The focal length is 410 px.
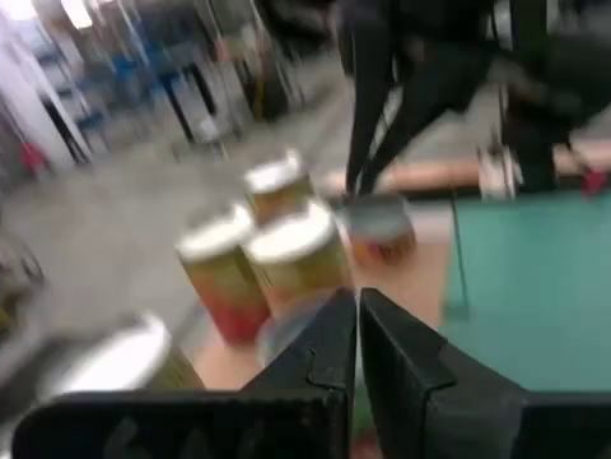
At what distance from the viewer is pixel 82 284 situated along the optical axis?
2722mm

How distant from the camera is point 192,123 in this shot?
483.7cm

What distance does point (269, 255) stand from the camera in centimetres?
26.1

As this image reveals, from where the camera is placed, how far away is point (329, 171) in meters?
3.071

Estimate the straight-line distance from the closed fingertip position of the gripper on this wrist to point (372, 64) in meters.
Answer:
0.134

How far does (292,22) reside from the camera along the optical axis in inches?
9.50

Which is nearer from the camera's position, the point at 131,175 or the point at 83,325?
the point at 83,325

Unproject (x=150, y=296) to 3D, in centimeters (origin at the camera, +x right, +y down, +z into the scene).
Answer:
(-87.3, 37.8, 235.3)

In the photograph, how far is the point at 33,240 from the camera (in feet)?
12.045

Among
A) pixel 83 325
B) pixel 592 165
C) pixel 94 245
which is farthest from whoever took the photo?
pixel 94 245

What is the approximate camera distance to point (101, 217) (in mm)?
3653

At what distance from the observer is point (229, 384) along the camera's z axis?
310 mm

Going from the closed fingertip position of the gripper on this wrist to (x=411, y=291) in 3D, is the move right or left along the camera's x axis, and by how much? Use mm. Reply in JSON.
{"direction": "right", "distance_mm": 74}

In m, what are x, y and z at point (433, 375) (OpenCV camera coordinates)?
(0.019, 0.022, 0.061)

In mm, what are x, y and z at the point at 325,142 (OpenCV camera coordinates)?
(175, -764, 3627)

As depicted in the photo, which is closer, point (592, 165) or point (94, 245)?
point (592, 165)

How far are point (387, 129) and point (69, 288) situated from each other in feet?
9.861

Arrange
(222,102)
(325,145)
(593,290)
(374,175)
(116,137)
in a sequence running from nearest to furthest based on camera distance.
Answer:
(374,175) → (593,290) → (325,145) → (222,102) → (116,137)

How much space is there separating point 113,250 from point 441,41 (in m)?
3.180

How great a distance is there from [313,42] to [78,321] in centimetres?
254.4

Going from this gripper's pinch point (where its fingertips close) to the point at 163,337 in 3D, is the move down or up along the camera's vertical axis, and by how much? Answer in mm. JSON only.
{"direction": "down", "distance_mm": 37}

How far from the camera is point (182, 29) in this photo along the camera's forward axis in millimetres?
4150

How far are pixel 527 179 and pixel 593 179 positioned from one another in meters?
0.090

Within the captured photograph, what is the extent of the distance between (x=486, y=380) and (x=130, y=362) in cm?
20.0

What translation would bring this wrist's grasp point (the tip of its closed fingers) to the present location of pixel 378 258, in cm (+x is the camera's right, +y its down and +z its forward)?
(5.3, 0.6, 26.3)

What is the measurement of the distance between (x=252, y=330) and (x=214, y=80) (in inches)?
191.28
